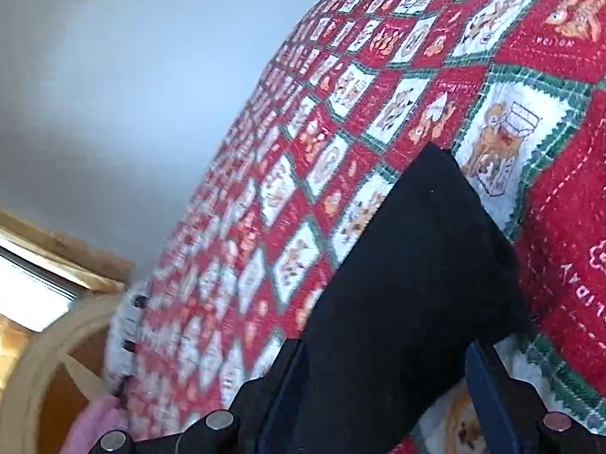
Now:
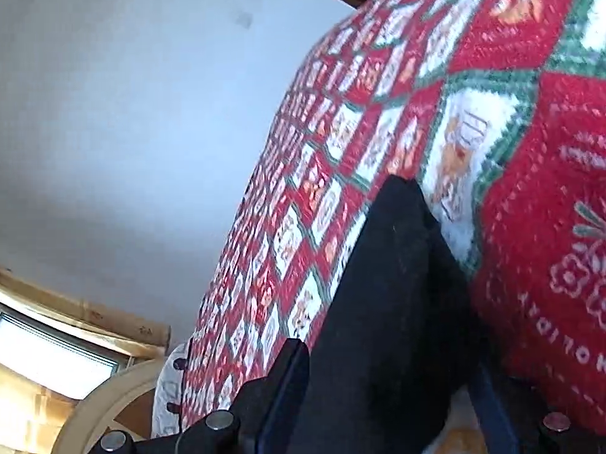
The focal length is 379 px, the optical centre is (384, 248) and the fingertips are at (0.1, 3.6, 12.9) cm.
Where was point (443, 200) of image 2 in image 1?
[480, 175]
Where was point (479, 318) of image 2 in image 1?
[517, 282]
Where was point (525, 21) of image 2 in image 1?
[583, 39]
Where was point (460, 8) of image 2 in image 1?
[506, 3]
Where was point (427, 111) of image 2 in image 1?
[462, 91]
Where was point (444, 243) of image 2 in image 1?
[485, 214]
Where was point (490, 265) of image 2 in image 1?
[533, 238]
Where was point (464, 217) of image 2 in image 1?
[507, 194]
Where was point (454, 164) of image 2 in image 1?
[495, 145]
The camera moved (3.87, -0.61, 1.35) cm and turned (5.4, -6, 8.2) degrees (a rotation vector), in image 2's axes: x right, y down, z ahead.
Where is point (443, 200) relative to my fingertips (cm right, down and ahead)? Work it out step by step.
Same point in image 1: (480, 175)
Lens distortion: small
Corrected for the turn = (480, 175) rotated by (-5.4, 6, -8.2) degrees = (512, 194)
Shift in x = 512 - 443 = 69 px
Pixels from centre = 512 - 384 = 128 px
Depth = (focal length * move right - pixels from centre * move ahead) / shift = (379 * 3.87 - 128 * 1.35) / 69 = (1466.73 - 172.8) / 69 = 1293.93 / 69 = 18.8 cm
Right of the camera = (x - centre x) * depth / focal length = (443 - 384) * 18.8 / 379 = 2.9 cm
Down from the camera = (y - centre y) * depth / focal length = (200 - 248) * 18.8 / 379 = -2.4 cm
From the fingertips = (right, down, depth) - fingertips = (2.9, -2.4, 18.8) - (0.1, 3.6, 12.9) = (2.8, -6.0, 5.9) cm
If I closed now, would that point be between the fingertips? no
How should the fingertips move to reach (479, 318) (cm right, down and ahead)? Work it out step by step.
Same point in image 1: (517, 282)
Lens distortion: small
Corrected for the turn = (517, 282) rotated by (-5.4, 6, -8.2) degrees = (572, 297)
Shift in x = 572 - 479 = 93 px
Pixels from centre = 572 - 384 = 188 px
Depth = (focal length * move right - pixels from centre * move ahead) / shift = (379 * 3.87 - 188 * 1.35) / 93 = (1466.73 - 253.8) / 93 = 1212.93 / 93 = 13.0 cm
Right of the camera = (x - centre x) * depth / focal length = (479 - 384) * 13.0 / 379 = 3.3 cm
Down from the camera = (y - centre y) * depth / focal length = (318 - 248) * 13.0 / 379 = 2.4 cm
From the fingertips = (right, down, depth) - fingertips = (3.3, 2.4, 13.0) - (0.1, 3.6, 12.9) = (3.2, -1.2, 0.1) cm
If I closed now, would that point be between the fingertips? maybe
